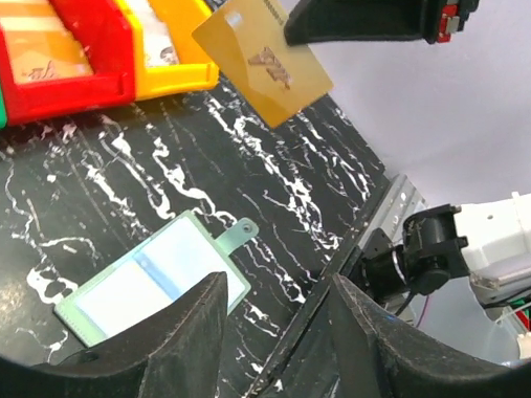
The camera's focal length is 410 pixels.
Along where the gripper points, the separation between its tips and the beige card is 0.167 m.
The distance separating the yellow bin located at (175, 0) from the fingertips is 0.441 m.
